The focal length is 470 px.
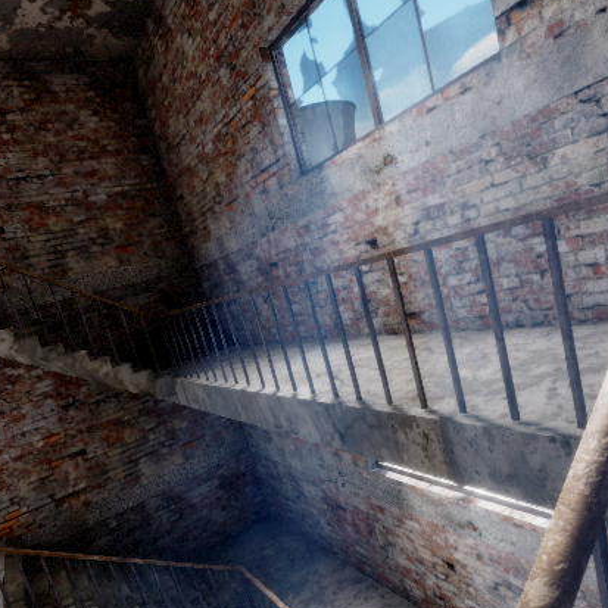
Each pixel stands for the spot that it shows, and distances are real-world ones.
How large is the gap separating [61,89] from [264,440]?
6.42 metres

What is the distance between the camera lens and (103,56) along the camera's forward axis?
8021 millimetres

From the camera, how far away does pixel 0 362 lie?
22.5ft

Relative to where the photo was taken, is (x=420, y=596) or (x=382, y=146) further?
(x=420, y=596)

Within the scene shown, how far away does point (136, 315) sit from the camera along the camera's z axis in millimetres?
7922

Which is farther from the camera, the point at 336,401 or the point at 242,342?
the point at 242,342

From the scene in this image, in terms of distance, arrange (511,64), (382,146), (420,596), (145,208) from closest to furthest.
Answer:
1. (511,64)
2. (382,146)
3. (420,596)
4. (145,208)

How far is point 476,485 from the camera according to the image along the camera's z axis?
2.02m

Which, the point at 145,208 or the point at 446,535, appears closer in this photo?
the point at 446,535

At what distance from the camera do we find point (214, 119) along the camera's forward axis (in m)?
6.52

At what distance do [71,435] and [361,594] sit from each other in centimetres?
493

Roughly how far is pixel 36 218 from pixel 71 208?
53 centimetres

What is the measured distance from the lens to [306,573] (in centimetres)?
670

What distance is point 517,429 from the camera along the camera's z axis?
1791 millimetres

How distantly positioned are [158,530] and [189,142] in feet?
20.6

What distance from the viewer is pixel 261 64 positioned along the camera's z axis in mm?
5345

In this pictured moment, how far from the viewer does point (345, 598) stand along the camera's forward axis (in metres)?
5.94

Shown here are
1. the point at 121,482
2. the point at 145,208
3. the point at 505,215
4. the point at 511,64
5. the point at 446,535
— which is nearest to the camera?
the point at 511,64

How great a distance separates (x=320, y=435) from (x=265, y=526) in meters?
6.37

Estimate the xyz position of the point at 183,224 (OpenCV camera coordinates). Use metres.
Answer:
(-2.07, -1.31, 8.39)

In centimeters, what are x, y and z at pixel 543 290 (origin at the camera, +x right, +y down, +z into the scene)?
(166, -7, 326)

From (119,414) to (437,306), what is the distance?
6.83 m

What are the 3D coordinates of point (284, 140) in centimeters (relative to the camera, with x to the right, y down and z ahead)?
(-20, -174, 537)
